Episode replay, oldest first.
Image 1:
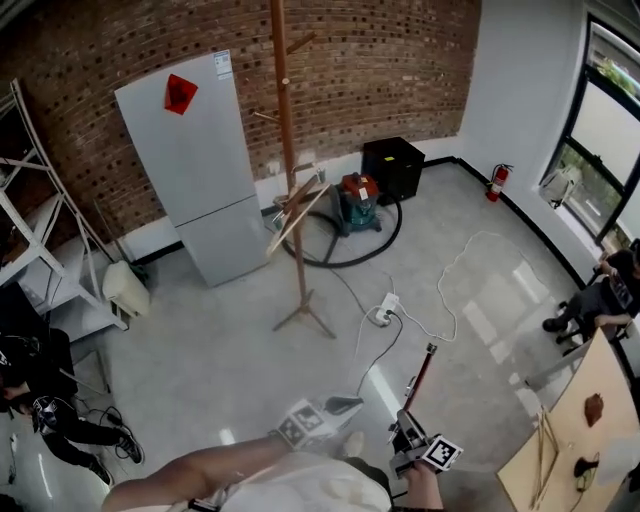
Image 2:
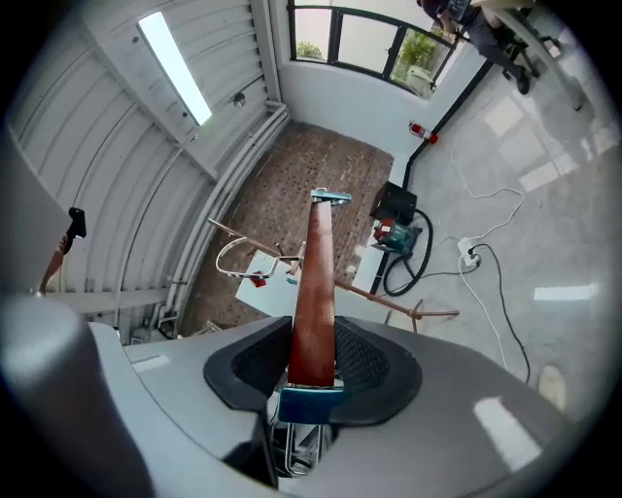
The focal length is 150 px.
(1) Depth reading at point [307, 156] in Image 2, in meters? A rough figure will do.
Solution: Around 2.3 metres.
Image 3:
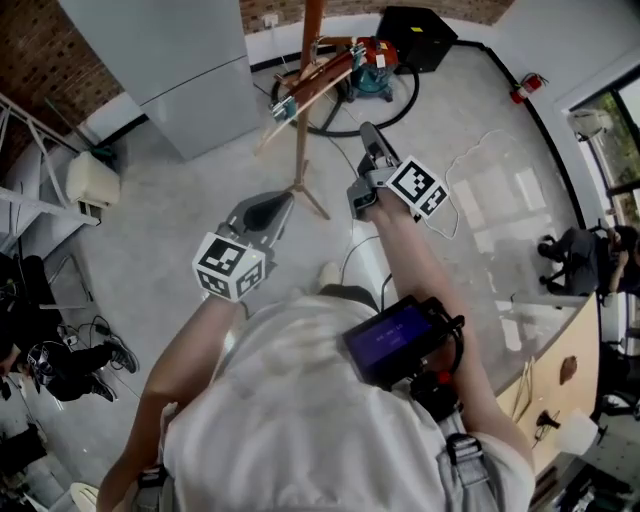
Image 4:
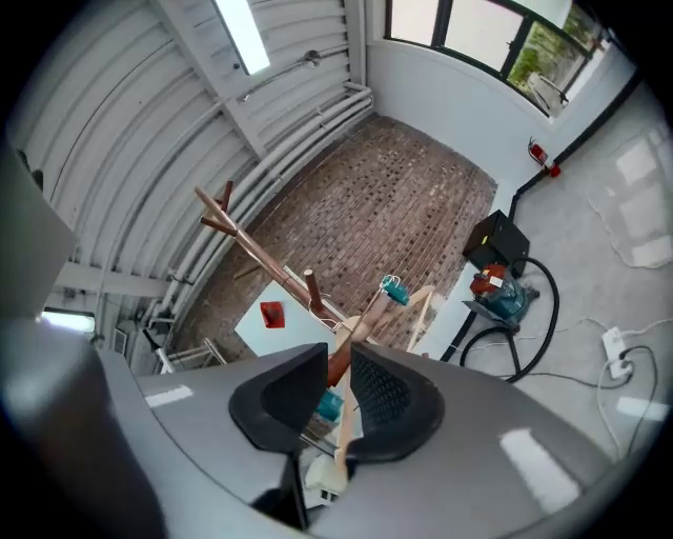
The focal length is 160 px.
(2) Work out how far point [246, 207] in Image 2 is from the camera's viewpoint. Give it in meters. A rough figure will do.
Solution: Around 2.1 metres.
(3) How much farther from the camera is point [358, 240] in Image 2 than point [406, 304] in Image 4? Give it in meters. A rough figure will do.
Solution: 1.7 metres.
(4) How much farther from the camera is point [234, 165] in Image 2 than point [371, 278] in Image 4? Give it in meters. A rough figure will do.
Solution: 0.3 metres.
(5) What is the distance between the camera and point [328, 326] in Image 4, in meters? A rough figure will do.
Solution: Around 0.3 metres.
